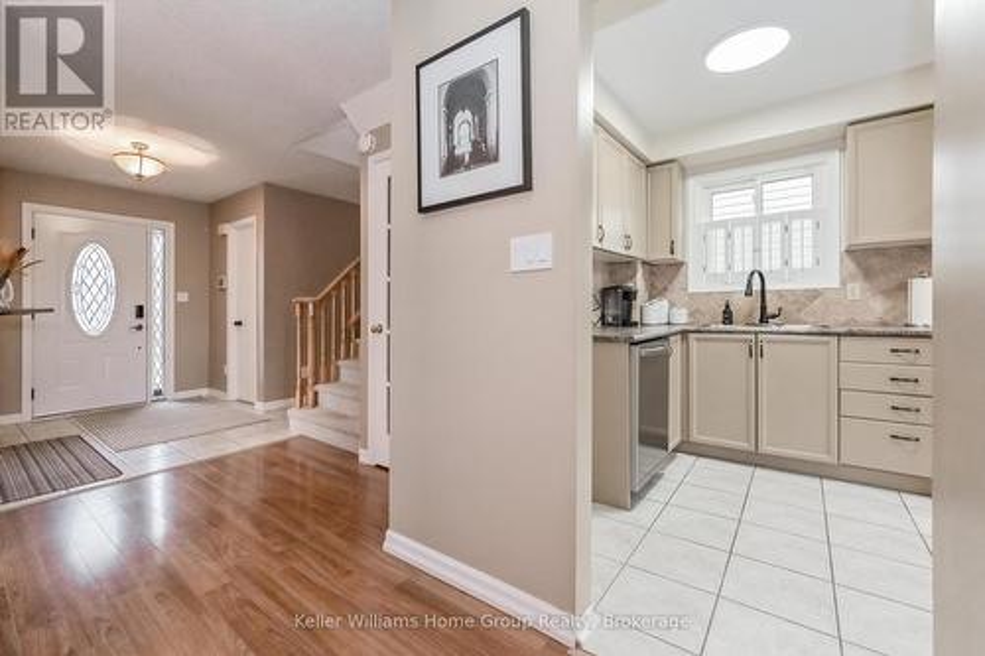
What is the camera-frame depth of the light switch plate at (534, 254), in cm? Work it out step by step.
Edges: (509, 251), (553, 251)
Actual size across the line of sight ~ 14.8 cm
Size in the image = 553 - 509 = 44 px
Focal length ~ 410 px
Depth = focal length * actual size / size in the image = 410 * 14.8 / 44 = 137.9 cm
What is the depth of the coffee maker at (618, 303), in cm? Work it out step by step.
Edges: (618, 285), (618, 327)
Actual size across the line of sight ~ 33.5 cm
Size in the image = 327 - 285 = 42 px
Depth = focal length * actual size / size in the image = 410 * 33.5 / 42 = 327.0 cm
